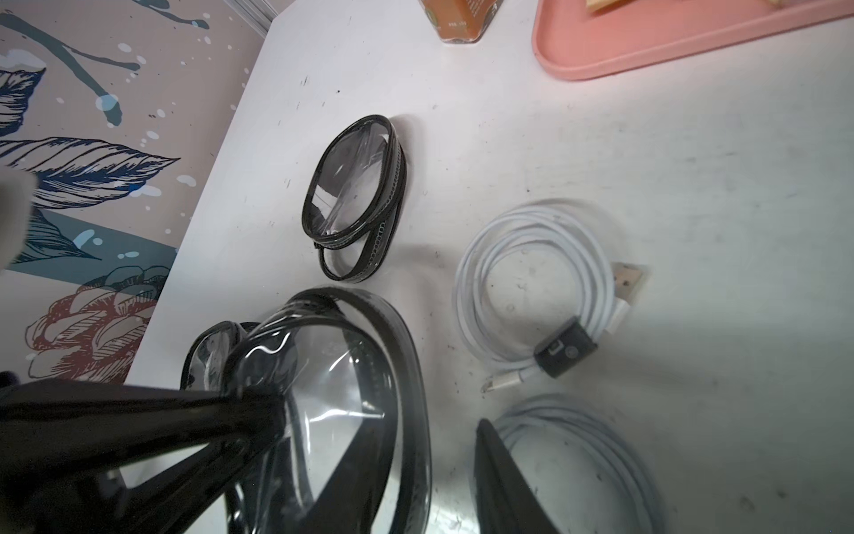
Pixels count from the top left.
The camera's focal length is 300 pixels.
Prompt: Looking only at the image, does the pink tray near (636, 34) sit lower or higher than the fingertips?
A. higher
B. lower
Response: A.

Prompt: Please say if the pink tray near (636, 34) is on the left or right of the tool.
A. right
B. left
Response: A.

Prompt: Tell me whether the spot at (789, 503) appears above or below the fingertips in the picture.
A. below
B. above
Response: A.

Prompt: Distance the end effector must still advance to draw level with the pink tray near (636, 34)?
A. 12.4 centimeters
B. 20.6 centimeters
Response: A.

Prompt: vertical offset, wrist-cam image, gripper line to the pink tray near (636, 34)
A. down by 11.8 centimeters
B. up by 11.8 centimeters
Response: B.

